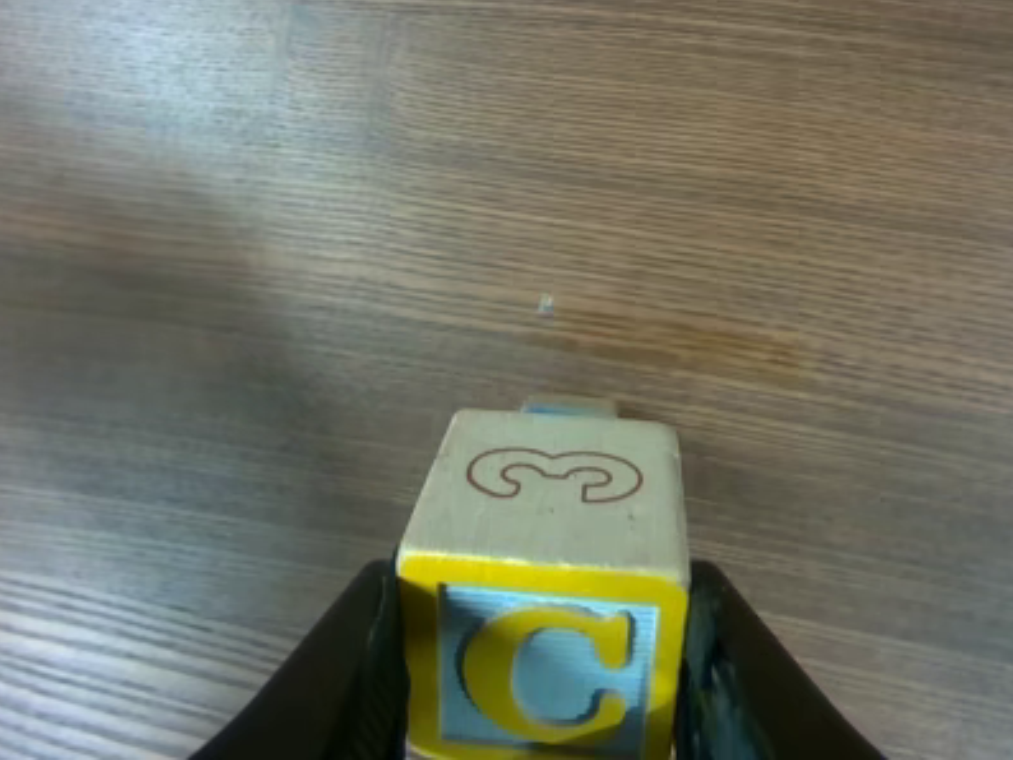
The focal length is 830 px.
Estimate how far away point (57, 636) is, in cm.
30.2
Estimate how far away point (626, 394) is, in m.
0.279
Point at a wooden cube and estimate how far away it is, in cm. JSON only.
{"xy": [544, 552], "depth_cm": 8.7}
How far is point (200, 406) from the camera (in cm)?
29.4
